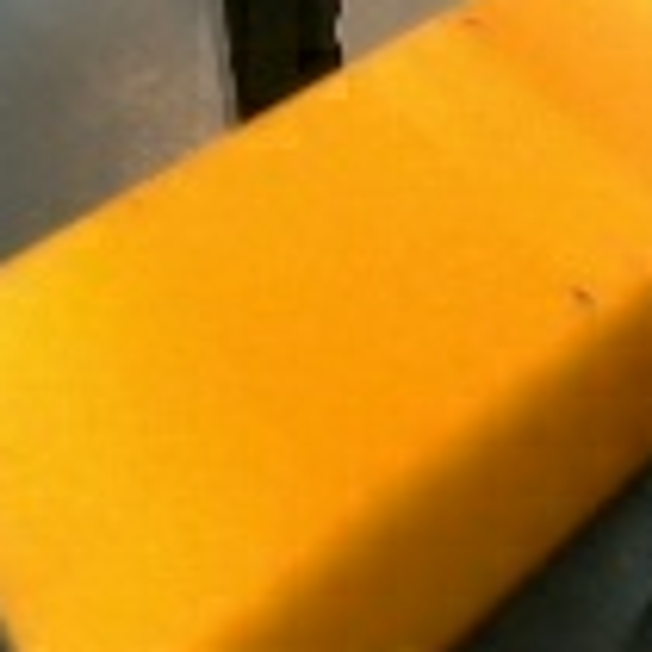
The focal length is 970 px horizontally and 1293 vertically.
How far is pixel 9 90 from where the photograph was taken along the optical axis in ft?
0.618

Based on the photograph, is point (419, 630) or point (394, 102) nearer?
point (419, 630)

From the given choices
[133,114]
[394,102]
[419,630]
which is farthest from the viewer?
[133,114]

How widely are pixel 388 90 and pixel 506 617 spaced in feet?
0.180

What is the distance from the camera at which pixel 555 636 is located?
121 millimetres

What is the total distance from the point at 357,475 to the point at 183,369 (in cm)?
2.2

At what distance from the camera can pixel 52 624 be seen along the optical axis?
8.9cm

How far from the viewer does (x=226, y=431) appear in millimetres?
102

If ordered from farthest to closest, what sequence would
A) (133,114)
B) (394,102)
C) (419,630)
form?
(133,114), (394,102), (419,630)

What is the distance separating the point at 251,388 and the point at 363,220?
0.077ft

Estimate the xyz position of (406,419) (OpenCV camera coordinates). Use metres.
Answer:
(0.009, 0.007, 0.100)

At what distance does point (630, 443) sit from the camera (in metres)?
0.124

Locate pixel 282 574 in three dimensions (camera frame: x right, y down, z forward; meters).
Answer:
(-0.004, 0.018, 0.091)

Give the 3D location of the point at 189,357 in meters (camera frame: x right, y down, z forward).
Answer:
(-0.015, 0.003, 0.108)

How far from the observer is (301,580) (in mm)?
92

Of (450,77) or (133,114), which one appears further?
(133,114)

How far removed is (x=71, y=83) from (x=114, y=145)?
0.055 ft

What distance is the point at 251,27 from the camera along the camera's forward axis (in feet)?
0.510

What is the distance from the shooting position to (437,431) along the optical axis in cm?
9.9

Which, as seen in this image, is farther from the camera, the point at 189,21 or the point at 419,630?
the point at 189,21

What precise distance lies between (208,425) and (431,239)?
1.28 inches

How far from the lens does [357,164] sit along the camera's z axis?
0.410 ft

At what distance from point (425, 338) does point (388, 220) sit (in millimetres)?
16
